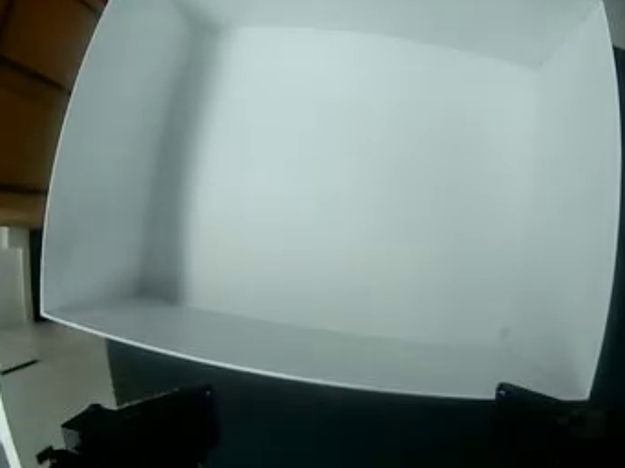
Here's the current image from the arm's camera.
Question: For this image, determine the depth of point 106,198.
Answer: 293 millimeters

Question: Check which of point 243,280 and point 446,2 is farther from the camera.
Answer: point 243,280

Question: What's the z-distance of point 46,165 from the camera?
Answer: 1024 millimeters

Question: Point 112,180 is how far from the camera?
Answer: 297 millimeters

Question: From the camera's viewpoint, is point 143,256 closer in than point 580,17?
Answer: no

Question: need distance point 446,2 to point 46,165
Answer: 1235 millimeters

